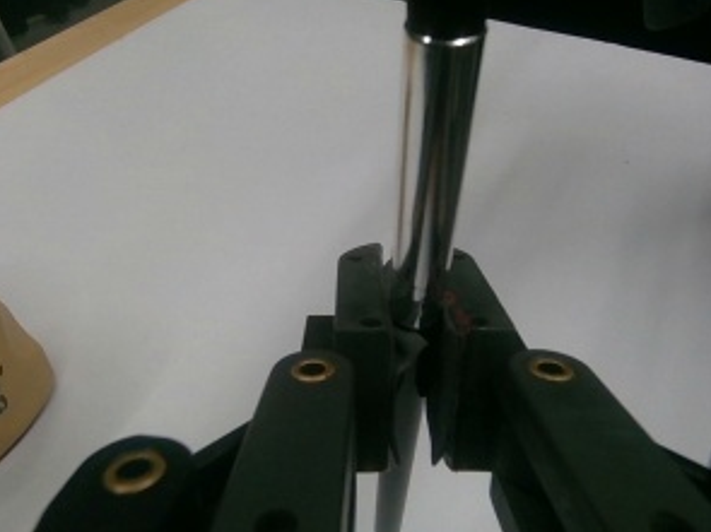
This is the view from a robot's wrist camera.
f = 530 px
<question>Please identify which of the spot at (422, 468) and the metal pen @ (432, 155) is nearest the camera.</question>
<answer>metal pen @ (432, 155)</answer>
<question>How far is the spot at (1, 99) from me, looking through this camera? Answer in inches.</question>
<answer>16.3</answer>
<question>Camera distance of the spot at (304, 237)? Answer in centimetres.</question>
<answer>29.4</answer>
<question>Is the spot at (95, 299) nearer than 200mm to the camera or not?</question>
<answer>No.</answer>
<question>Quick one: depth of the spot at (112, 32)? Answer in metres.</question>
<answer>0.494</answer>
